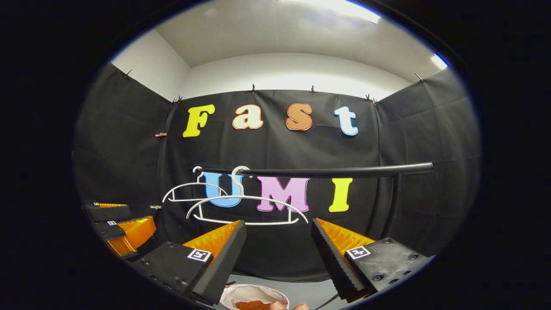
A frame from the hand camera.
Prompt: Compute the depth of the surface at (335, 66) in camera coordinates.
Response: 1231 mm.

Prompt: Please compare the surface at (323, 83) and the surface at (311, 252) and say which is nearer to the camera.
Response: The surface at (311, 252).

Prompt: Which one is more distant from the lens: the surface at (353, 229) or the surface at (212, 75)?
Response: The surface at (212, 75).

